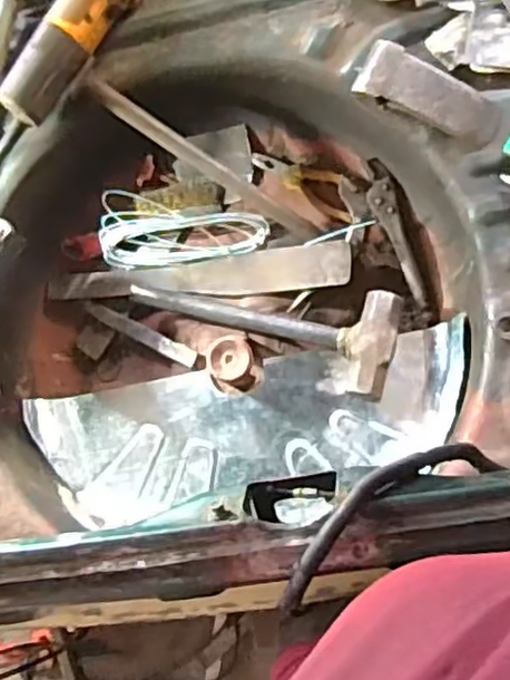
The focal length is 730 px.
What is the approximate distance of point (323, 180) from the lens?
968 mm

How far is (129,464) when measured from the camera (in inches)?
37.93

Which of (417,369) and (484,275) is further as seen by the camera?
(417,369)

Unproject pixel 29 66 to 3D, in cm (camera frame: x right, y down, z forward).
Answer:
(-25.6, -31.0, 86.9)

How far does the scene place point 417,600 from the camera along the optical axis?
1.292 feet

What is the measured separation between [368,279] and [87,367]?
420mm

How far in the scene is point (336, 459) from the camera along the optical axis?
90.7cm

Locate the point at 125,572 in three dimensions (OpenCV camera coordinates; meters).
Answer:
(-0.104, 0.185, 0.575)

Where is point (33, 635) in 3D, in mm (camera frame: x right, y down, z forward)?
(-431, 576, 1405)

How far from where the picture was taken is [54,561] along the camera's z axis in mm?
581

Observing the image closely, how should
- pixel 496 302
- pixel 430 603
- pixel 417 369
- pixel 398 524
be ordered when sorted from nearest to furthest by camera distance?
pixel 430 603
pixel 398 524
pixel 496 302
pixel 417 369

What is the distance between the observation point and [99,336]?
102.5 cm

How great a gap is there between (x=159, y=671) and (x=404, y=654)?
4.554 feet

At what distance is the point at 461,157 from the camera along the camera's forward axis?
807 millimetres

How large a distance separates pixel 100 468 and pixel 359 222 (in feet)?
1.549

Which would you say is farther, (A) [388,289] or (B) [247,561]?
(A) [388,289]

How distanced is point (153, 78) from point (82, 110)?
30.2 centimetres

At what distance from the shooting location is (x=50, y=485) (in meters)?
0.942

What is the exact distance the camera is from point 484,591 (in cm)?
37.2

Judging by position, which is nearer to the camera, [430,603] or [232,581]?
[430,603]

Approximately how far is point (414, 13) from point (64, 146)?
586 mm

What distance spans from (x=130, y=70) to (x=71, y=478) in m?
0.519

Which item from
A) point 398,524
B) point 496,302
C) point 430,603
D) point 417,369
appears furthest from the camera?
point 417,369
